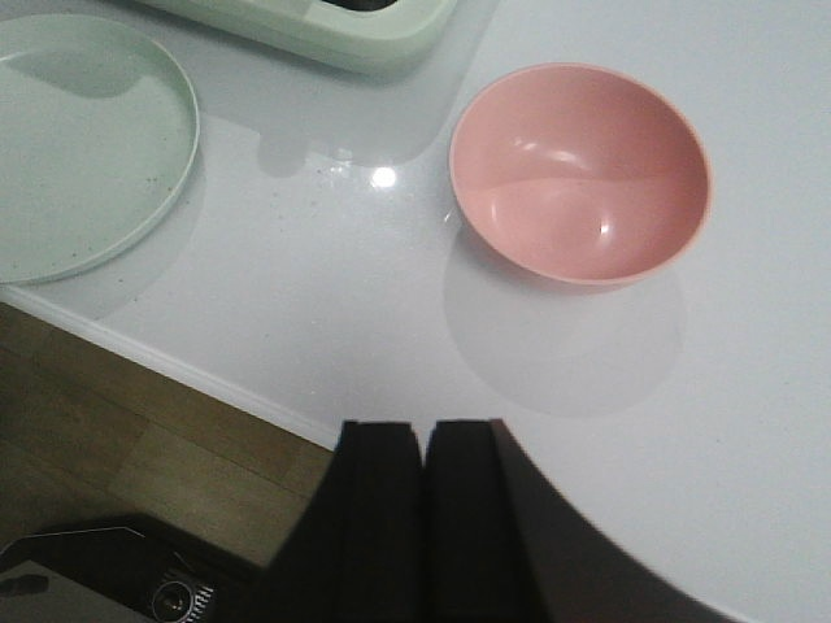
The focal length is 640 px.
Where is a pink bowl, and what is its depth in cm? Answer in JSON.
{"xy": [581, 174], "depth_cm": 37.5}
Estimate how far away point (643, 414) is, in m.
0.338
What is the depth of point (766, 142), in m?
0.412
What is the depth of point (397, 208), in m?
0.382
